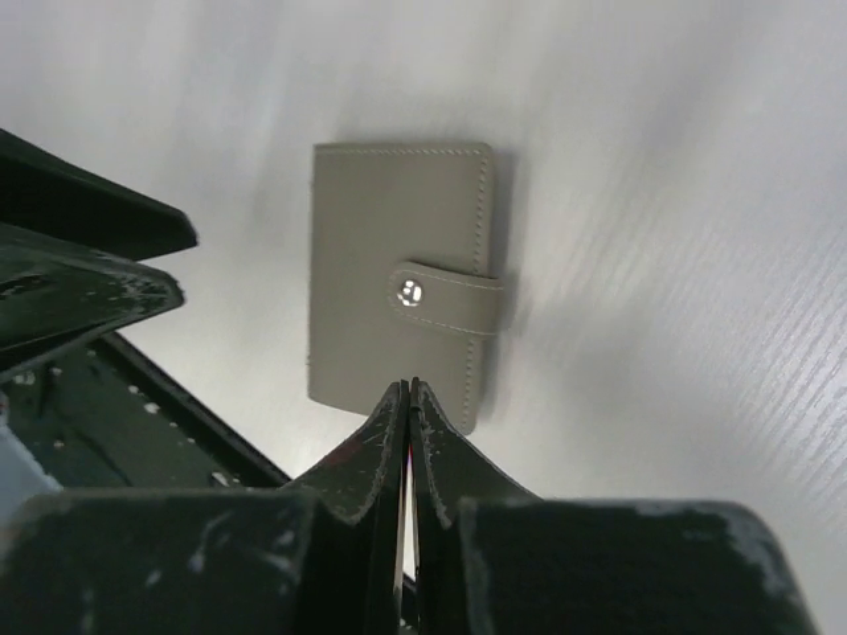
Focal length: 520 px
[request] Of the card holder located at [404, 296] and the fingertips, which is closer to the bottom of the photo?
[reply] the fingertips
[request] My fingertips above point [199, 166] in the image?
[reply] no
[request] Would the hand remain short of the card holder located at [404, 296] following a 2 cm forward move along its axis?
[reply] yes
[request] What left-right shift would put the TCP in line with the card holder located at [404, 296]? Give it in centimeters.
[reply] 0.3 left
